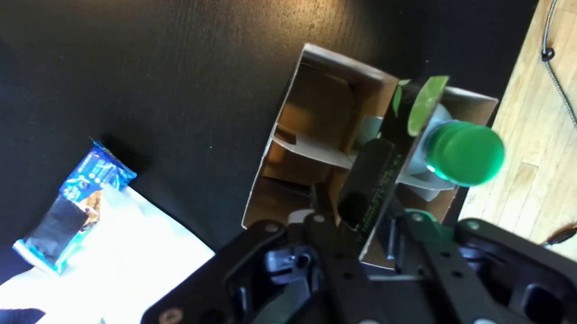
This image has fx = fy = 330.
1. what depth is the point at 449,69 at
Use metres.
0.291m
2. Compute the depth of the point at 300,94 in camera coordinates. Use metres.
0.291m
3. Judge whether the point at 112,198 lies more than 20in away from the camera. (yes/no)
No
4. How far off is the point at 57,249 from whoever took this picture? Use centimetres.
30.0cm
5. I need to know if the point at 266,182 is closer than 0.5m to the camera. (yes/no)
Yes
